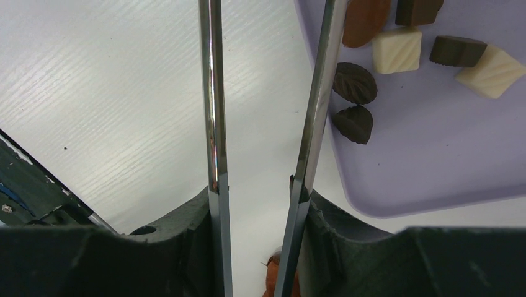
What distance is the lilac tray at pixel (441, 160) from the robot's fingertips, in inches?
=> 6.3 inches
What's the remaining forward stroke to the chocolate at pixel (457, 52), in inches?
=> 2.5 inches
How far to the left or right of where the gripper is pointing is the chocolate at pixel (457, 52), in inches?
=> 4.6 inches to the right
